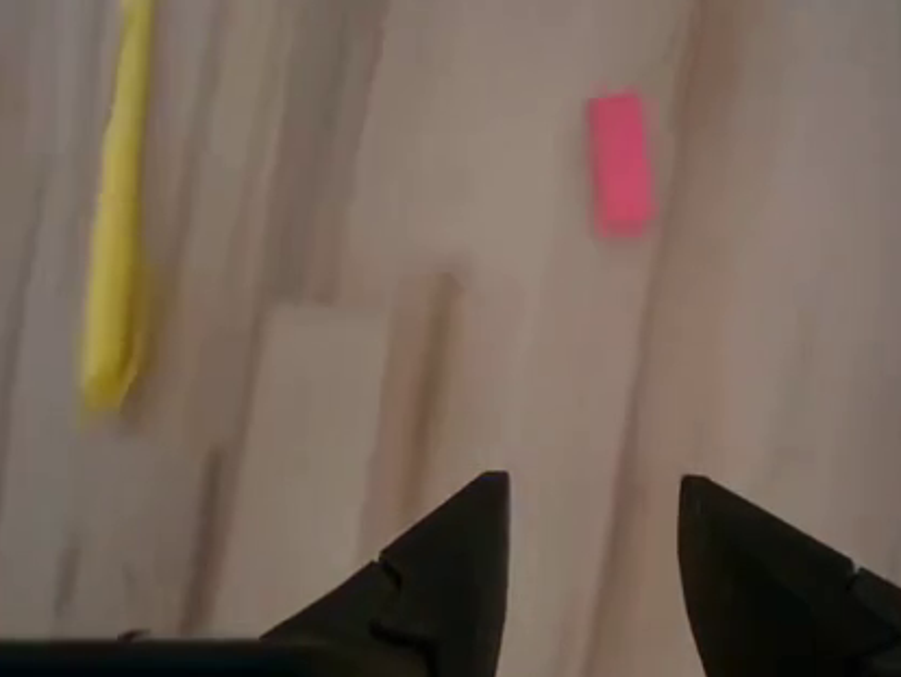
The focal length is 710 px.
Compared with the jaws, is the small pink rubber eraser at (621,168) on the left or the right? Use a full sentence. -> Relative to the gripper, the small pink rubber eraser at (621,168) is on the right.
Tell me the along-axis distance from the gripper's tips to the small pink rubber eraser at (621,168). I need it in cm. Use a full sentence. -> The axial distance from the jaws to the small pink rubber eraser at (621,168) is 18.0 centimetres.
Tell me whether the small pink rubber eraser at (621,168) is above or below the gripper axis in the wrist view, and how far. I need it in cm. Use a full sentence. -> Seen from the wrist camera, the small pink rubber eraser at (621,168) sits off the gripper axis vertically, at 4.4 centimetres up.
